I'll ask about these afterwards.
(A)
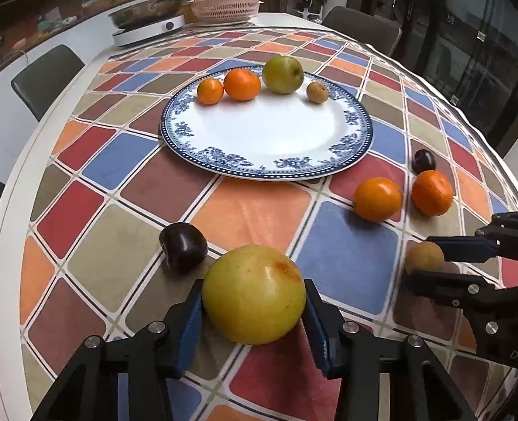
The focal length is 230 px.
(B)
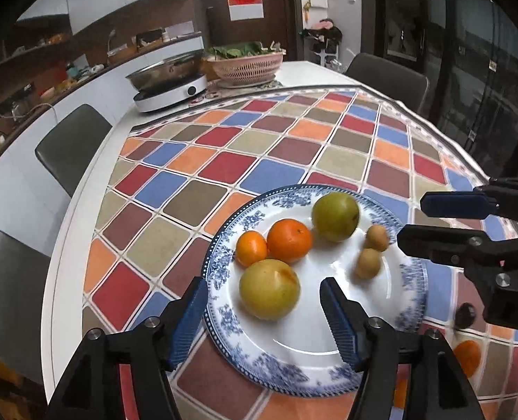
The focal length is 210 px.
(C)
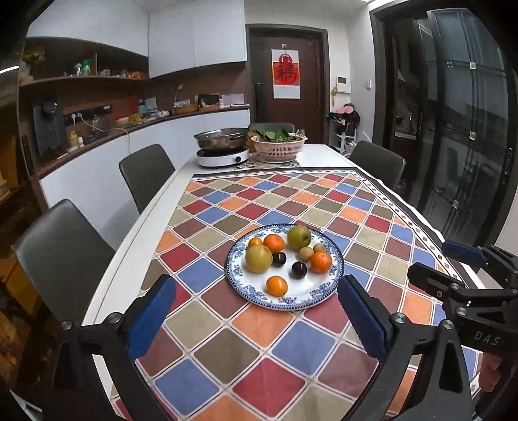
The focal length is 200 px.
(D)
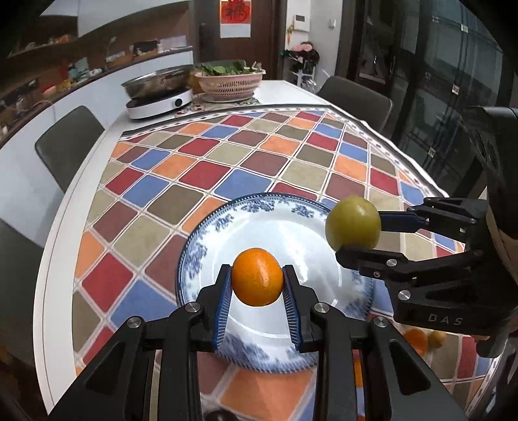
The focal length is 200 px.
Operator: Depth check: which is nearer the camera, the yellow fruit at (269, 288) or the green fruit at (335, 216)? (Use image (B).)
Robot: The yellow fruit.
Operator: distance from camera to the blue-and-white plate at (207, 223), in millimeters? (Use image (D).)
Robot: 240 mm.
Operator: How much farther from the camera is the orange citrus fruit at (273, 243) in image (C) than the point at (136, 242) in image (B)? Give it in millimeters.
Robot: 137 mm.
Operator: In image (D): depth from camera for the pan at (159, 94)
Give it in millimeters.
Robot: 487 mm.
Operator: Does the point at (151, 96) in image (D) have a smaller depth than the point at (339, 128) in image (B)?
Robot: No.
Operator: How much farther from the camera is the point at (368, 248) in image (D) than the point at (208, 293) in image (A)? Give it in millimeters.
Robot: 44 mm.
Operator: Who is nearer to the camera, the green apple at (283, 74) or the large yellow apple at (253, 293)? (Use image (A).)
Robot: The large yellow apple.
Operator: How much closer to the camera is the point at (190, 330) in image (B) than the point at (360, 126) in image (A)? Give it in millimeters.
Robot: 121 mm.
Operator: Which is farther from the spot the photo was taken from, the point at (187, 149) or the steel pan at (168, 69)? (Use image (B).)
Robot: The steel pan at (168, 69).
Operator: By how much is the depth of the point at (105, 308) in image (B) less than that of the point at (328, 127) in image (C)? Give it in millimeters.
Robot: 1966 mm.
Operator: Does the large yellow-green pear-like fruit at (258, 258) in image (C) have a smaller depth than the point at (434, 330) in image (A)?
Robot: No.
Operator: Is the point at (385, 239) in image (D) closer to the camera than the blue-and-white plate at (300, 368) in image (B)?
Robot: No.
